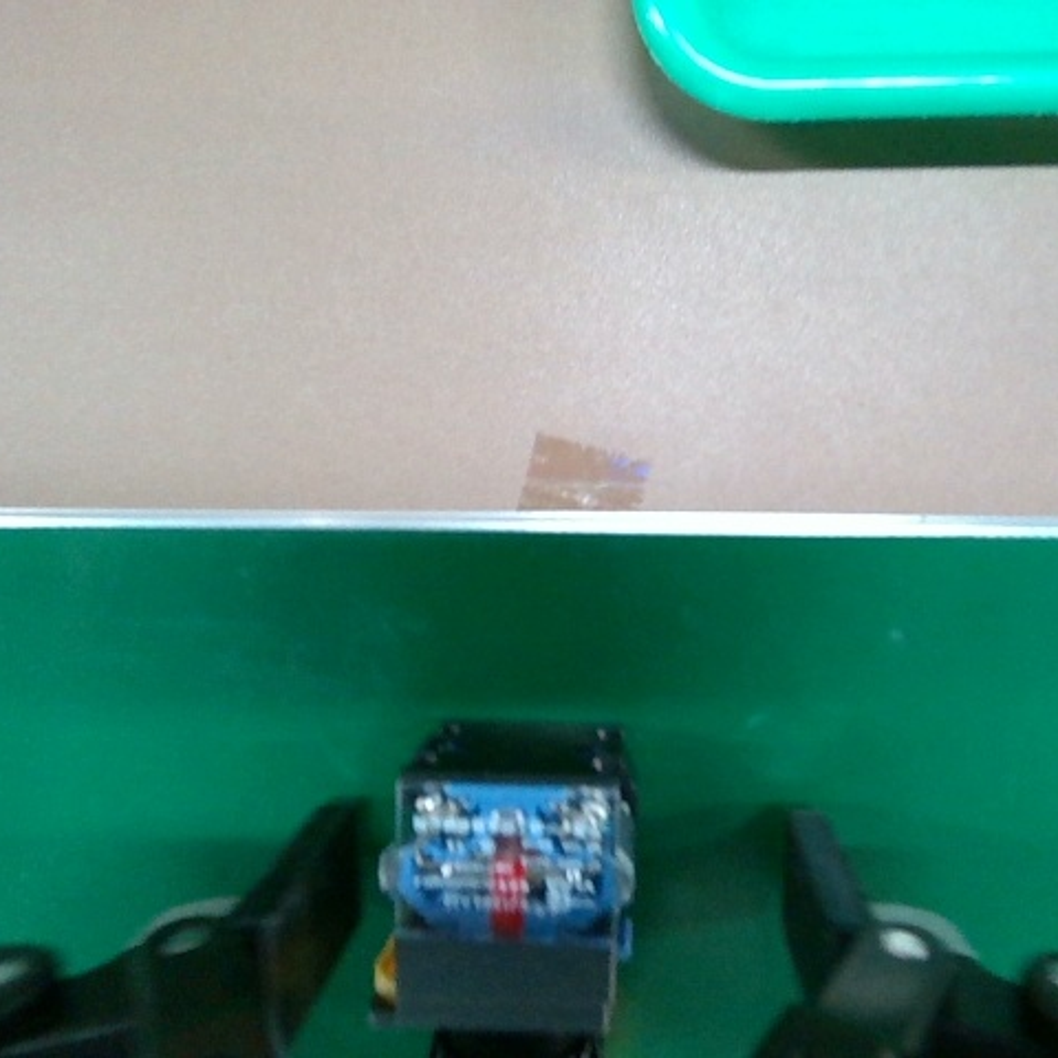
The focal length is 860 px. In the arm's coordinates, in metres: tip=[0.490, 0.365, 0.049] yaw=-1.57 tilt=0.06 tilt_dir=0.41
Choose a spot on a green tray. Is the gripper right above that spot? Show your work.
Green tray: pixel (768, 60)
Going straight down, the gripper lands at: (577, 843)
Offset right in the image ≈ 0.043 m
Offset up in the image ≈ 0.162 m
Image right, in the arm's axes = (cos(yaw), sin(yaw)) = (cos(-1.57), sin(-1.57)) = (0.001, -1.000)
Image up, in the arm's axes = (-sin(yaw), cos(yaw)) = (1.000, 0.001)
Move = offset right × image right + offset up × image up = 0.043 × (0.001, -1.000) + 0.162 × (1.000, 0.001) = (0.162, -0.043) m
New position = tip + move = (0.490, 0.365) + (0.162, -0.043) = (0.652, 0.322) m
Length of the move = √(0.162² + (-0.043)²) = 0.168 m
Lined up (within 0.02 m)? 0.168 ≥ 0.02, so no
